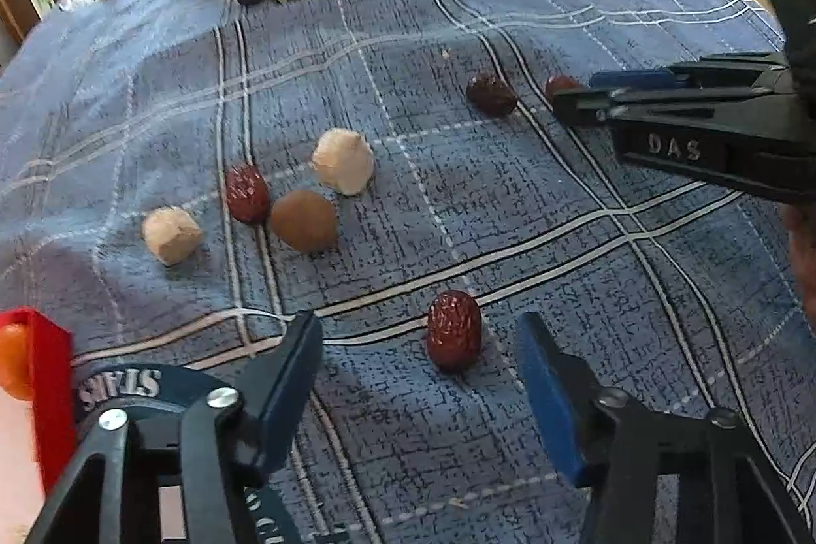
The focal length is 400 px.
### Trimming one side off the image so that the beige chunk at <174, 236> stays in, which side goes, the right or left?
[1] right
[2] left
[1] right

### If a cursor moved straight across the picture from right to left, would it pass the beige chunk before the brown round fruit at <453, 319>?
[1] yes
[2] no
[2] no

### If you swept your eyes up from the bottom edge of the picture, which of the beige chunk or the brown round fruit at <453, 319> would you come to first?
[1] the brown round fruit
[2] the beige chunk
[1] the brown round fruit

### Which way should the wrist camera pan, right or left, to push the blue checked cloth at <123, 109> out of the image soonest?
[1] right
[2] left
[1] right

